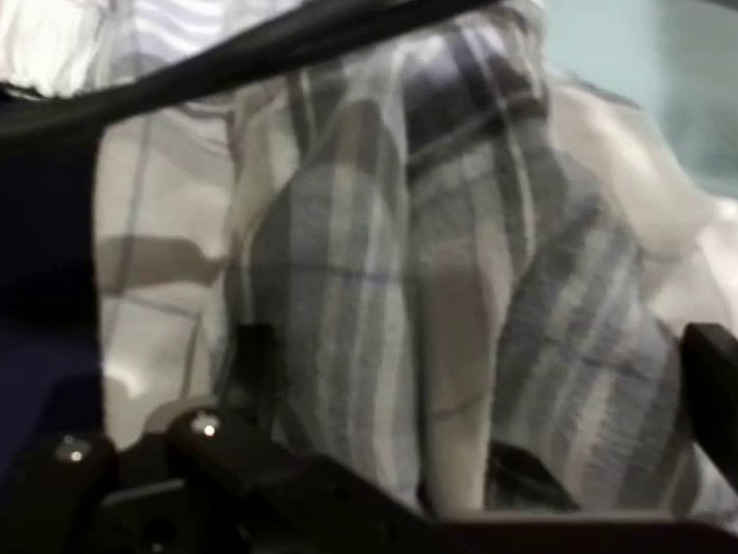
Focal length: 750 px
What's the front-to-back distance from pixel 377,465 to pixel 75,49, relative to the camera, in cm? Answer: about 10.8 cm
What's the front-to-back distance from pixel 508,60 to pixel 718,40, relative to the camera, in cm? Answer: about 21.6 cm
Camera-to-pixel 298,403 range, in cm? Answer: about 14.6 cm
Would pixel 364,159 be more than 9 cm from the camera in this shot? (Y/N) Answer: Y
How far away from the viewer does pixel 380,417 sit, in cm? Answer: about 14.5 cm
